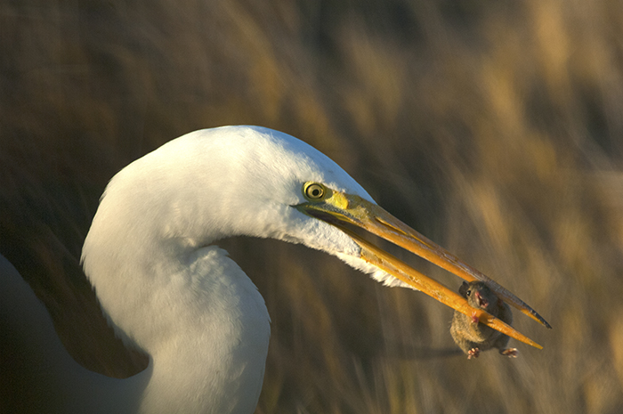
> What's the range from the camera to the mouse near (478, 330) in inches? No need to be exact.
18 in
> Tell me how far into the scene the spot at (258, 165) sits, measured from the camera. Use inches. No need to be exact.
16 in
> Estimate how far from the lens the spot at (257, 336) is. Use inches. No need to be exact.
17 in
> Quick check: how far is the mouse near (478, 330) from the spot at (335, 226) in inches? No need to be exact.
4 in
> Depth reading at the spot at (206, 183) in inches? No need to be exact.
16 in
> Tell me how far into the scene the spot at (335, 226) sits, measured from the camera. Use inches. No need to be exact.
17 in
